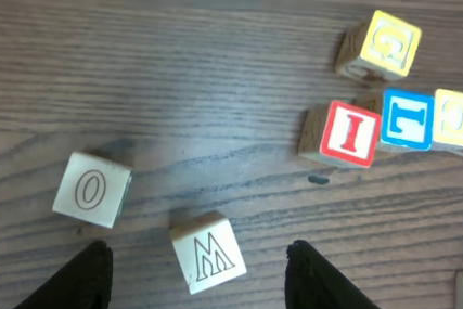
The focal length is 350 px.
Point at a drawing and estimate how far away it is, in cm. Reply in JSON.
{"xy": [90, 188], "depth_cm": 16.9}
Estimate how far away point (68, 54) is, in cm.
20.4
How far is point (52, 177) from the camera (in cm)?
19.7
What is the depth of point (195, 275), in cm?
17.1
